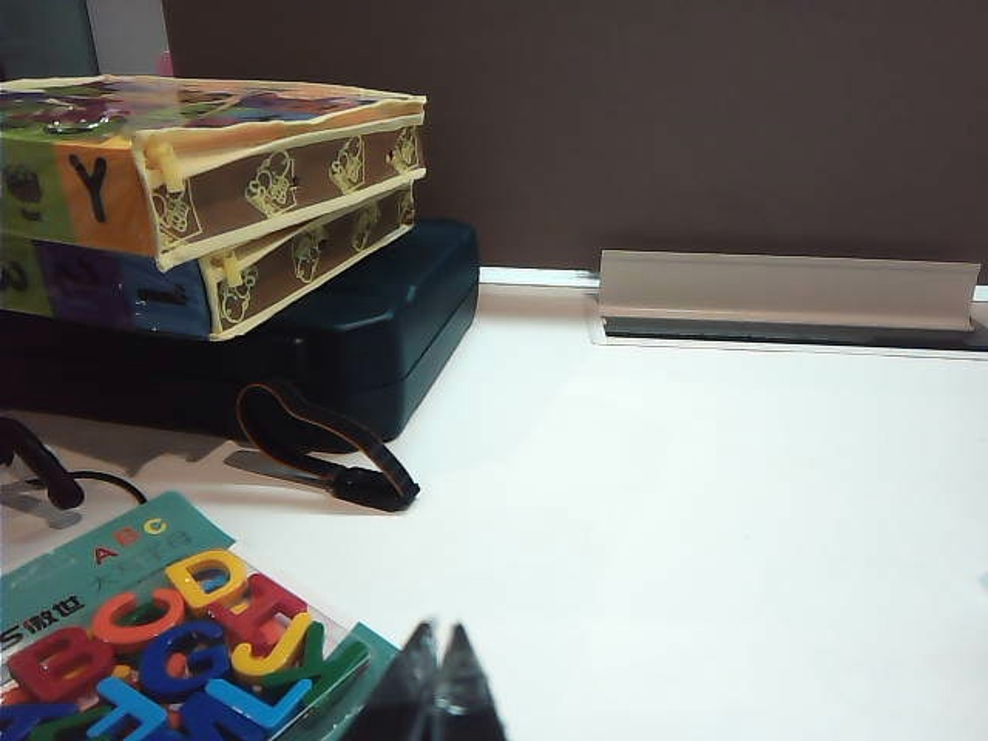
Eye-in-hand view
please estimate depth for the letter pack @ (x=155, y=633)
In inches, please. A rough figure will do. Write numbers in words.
Ten inches.

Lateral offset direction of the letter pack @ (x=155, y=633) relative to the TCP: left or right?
Left.

